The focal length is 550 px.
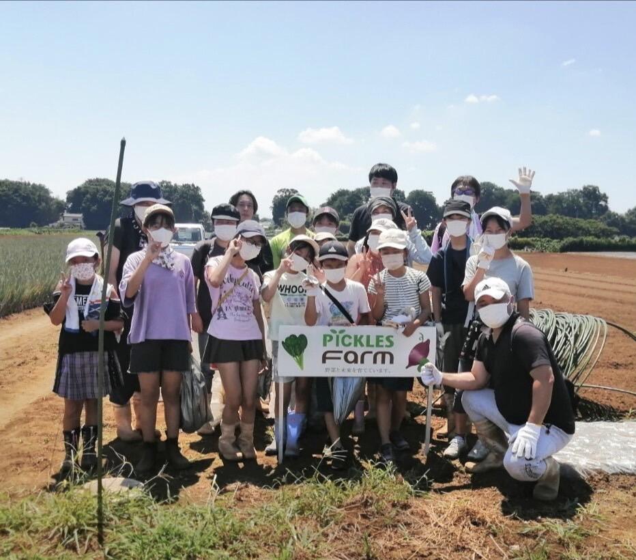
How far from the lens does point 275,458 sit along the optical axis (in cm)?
436

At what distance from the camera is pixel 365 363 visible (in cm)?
418

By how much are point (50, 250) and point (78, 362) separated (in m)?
18.0

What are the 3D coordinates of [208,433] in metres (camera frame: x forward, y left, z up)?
(4.90, 0.97, -1.36)

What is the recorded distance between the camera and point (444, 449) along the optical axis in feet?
14.8

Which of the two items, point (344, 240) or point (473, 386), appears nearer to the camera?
point (473, 386)

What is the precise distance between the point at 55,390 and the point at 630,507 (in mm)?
3904

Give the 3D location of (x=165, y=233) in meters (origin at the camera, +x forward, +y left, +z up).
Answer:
(3.81, 1.05, 0.32)

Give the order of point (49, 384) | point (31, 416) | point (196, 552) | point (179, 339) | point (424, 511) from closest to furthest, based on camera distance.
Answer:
point (196, 552)
point (424, 511)
point (179, 339)
point (31, 416)
point (49, 384)

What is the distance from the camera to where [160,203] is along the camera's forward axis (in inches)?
171

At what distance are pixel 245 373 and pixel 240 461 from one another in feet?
2.22

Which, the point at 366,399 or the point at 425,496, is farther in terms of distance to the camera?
the point at 366,399

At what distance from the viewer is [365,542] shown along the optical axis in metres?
2.90

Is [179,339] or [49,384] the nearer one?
[179,339]

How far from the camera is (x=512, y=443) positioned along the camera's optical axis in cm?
353

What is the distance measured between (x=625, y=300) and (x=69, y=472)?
1442cm

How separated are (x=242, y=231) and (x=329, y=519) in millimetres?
2118

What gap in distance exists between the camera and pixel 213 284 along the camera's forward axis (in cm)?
409

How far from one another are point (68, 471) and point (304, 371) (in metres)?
1.82

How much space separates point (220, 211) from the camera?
14.5 ft

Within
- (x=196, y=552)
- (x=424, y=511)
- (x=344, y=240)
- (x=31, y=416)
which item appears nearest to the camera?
(x=196, y=552)

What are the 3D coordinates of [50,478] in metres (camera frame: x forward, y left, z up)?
(3.90, 1.88, -1.40)

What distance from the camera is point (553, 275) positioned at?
858 inches
